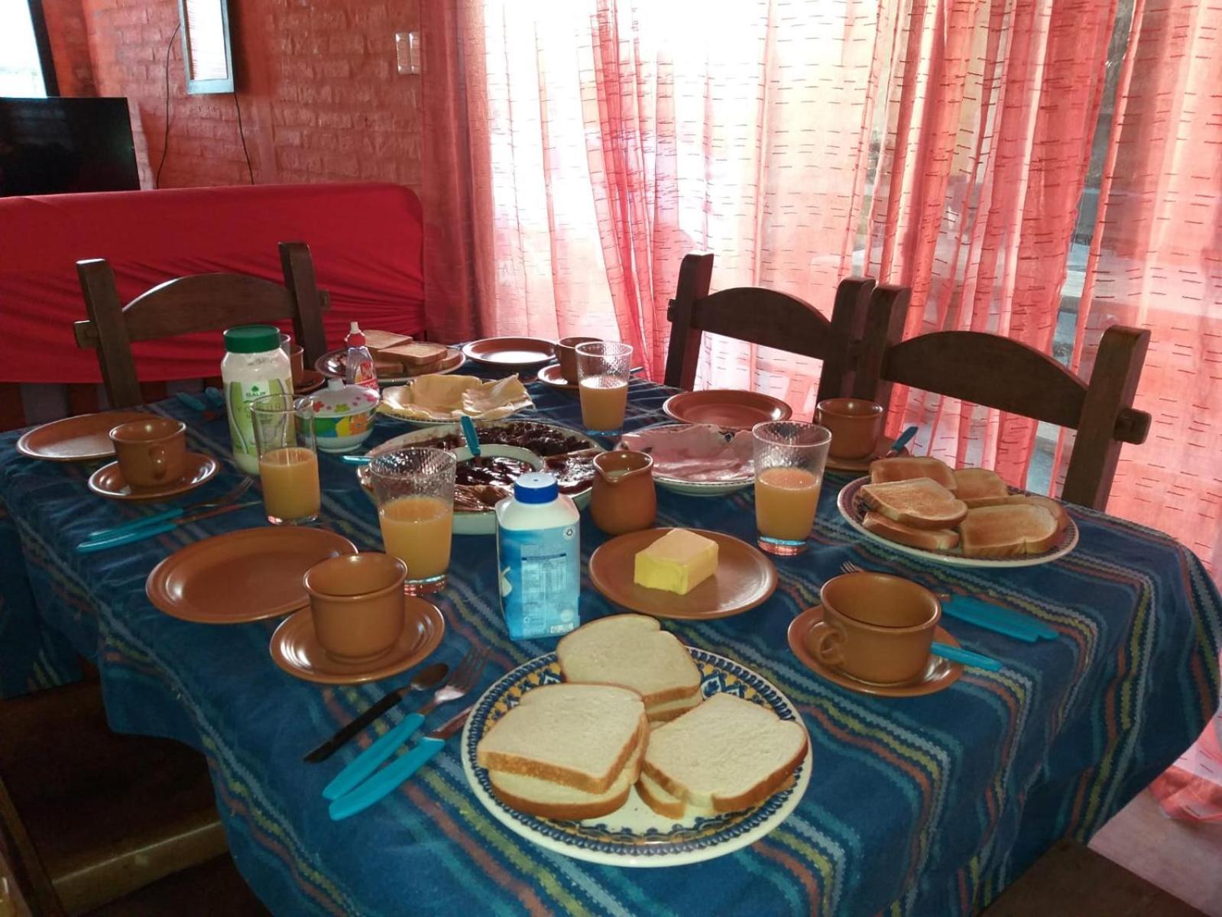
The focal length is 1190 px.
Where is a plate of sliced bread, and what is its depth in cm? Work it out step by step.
Location: (636, 750)
Endpoints: (462, 737), (809, 762)
Span in pixels = sqrt((809 - 462)^2 + (762 - 737)^2) = 348 px
Physical span: about 24.9 cm
Distance from the camera = focal length * physical span / span in pixels = 1190 * 24.9 / 348 = 85.1 cm
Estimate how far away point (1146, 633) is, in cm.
118.2
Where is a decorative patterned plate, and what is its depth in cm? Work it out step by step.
Location: (634, 816)
Endpoints: (463, 769), (801, 796)
Span in pixels = sqrt((801 - 463)^2 + (796 - 769)^2) = 339 px
Physical span: about 23.1 cm
Distance from the camera = focal length * physical span / span in pixels = 1190 * 23.1 / 339 = 81.1 cm
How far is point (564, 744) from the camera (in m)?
0.85
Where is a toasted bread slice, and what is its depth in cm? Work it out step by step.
Location: (567, 735)
Endpoints: (475, 750), (648, 723)
Span in pixels = sqrt((648 - 475)^2 + (750 - 723)^2) = 175 px
Physical span: about 12.6 cm
Distance from the camera = focal length * physical span / span in pixels = 1190 * 12.6 / 175 = 85.7 cm
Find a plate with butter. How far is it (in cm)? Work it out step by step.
Location: (682, 572)
Endpoints: (589, 568), (775, 580)
Span in pixels = sqrt((775 - 589)^2 + (580 - 568)^2) = 186 px
Physical span: about 17.6 cm
Distance from the camera = focal length * physical span / span in pixels = 1190 * 17.6 / 186 = 112.6 cm
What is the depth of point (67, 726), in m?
1.33
